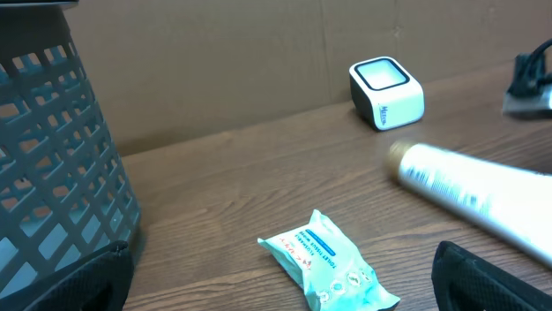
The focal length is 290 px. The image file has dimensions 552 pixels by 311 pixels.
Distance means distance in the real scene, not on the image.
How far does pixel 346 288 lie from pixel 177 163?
0.41 meters

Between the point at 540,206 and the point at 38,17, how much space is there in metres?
0.44

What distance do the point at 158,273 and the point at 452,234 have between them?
0.31 meters

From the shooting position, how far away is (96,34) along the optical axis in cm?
53.1

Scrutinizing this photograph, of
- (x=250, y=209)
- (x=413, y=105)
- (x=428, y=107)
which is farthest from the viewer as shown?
(x=428, y=107)

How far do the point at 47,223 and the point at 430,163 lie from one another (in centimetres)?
36.2

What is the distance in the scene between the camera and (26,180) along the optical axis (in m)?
0.20

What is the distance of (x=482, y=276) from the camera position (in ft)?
0.23

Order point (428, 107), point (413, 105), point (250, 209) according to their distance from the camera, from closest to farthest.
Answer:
1. point (250, 209)
2. point (413, 105)
3. point (428, 107)

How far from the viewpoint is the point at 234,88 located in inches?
23.57

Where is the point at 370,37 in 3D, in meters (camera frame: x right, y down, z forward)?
(0.190, -0.236, 0.569)

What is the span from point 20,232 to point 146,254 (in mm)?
181

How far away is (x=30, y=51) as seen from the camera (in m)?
0.22

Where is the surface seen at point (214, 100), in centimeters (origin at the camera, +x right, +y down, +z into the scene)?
(-13.0, -11.7, 60.7)

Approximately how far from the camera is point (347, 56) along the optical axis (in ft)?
1.92

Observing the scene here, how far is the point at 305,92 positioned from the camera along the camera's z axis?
61.4 cm

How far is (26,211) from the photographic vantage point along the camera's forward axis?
192 millimetres

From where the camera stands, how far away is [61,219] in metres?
0.22

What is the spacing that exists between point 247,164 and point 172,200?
13.0 centimetres

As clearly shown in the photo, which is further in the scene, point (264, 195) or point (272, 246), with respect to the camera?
point (264, 195)

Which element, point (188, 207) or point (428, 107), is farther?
point (428, 107)

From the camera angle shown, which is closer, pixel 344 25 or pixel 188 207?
pixel 188 207

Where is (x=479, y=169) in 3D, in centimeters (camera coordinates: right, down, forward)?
(20.7, 1.4, 28.8)
